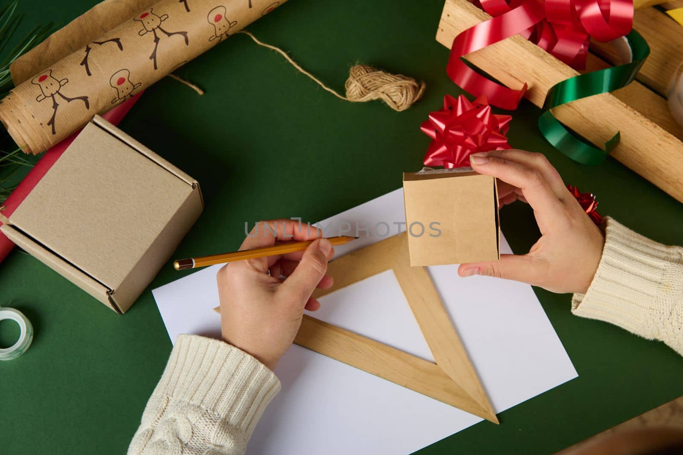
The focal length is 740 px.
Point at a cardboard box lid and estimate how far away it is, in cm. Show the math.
Pixel: (106, 205)
Endpoints: (38, 242), (169, 164)
Span in the image = √((169 − 38)² + (242 − 164)²) = 152 px
Actual span ≈ 14.1 cm
Depth = focal length × actual span / span in the image = 740 × 14.1 / 152 = 68.6 cm
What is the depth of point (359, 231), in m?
0.76
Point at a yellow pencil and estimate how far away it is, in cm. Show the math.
Pixel: (253, 253)
Endpoints: (173, 265), (357, 237)
Span in the image = √((357 − 173)² + (265 − 237)²) = 186 px
Actual span ≈ 17.0 cm
Depth = focal length × actual span / span in the image = 740 × 17.0 / 186 = 67.6 cm
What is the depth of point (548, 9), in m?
0.73
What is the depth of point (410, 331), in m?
0.73
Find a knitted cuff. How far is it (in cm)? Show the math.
Pixel: (218, 381)
Endpoints: (169, 359), (269, 402)
Span in the image = √((269 − 169)² + (402 − 359)²) = 109 px
Actual span ≈ 9.9 cm
Depth = focal length × actual span / span in the image = 740 × 9.9 / 109 = 67.2 cm
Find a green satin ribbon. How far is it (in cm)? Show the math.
Pixel: (589, 90)
Endpoints: (556, 148), (639, 34)
Span in the image = √((639 − 556)² + (148 − 34)²) = 141 px
Actual span ≈ 14.0 cm
Depth = focal length × actual span / span in the image = 740 × 14.0 / 141 = 73.5 cm
